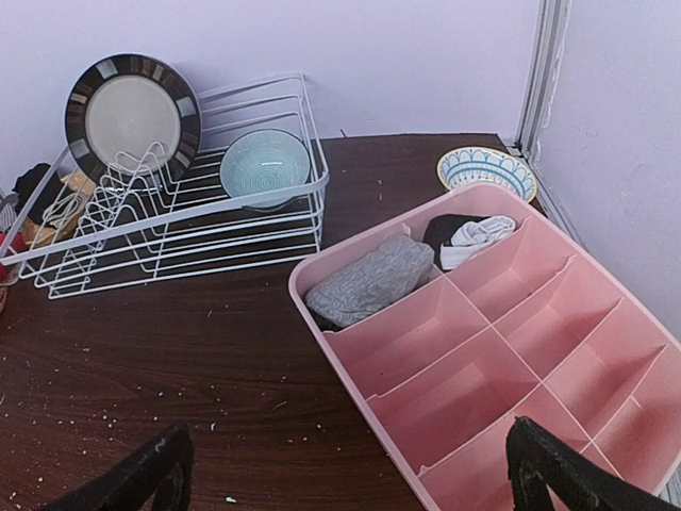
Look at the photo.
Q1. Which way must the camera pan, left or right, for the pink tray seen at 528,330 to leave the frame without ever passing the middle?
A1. left

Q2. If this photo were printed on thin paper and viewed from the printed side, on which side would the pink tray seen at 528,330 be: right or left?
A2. right

